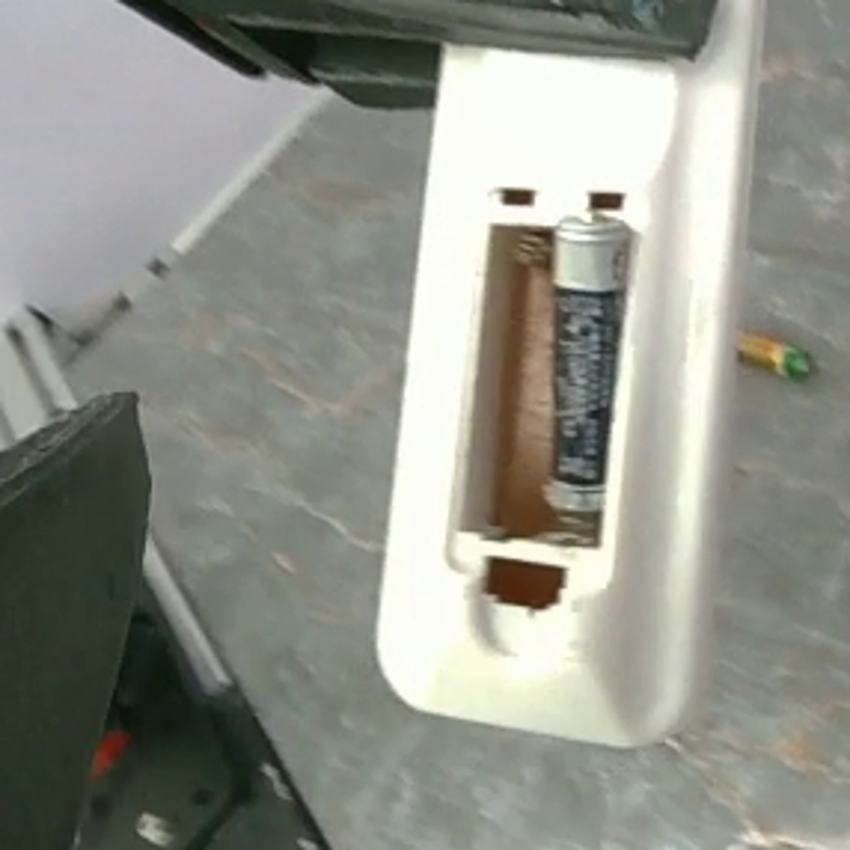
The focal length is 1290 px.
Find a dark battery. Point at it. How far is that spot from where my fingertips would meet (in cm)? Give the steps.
Where the fingertips would meet: pixel (514, 416), depth ≈ 15.0 cm
Dark battery: pixel (592, 239), depth ≈ 18.2 cm
Forward = object depth - fingertip depth = 18.2 - 15.0 = 3.2 cm
Right of the fingertips ≈ 1.1 cm
Down from the fingertips ≈ -2.1 cm
Straight-line distance = √(forward² + right² + down²) = √(3.2² + 1.1² + (-2.1)²) = 4.0 cm
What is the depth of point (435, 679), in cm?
18.4
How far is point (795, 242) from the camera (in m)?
0.486
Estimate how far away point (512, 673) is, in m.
0.179
